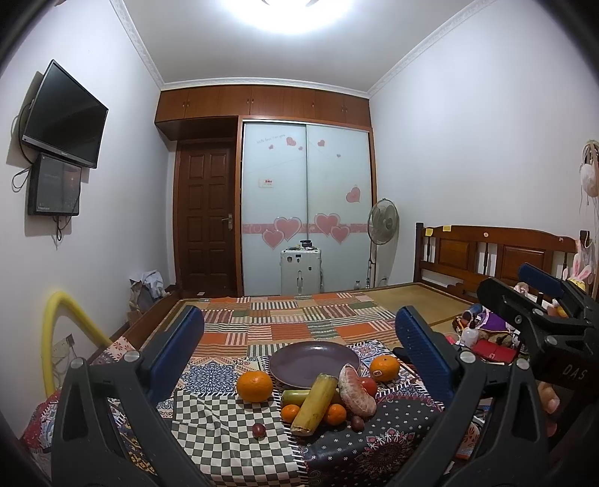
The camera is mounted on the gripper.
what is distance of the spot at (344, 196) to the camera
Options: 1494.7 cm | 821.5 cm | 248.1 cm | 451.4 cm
248.1 cm
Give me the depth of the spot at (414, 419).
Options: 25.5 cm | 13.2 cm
25.5 cm
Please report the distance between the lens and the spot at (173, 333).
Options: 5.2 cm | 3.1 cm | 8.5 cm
8.5 cm
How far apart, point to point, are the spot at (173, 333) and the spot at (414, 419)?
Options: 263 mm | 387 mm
387 mm
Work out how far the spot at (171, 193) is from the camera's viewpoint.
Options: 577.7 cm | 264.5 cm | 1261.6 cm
264.5 cm
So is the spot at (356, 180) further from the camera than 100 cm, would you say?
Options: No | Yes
Yes
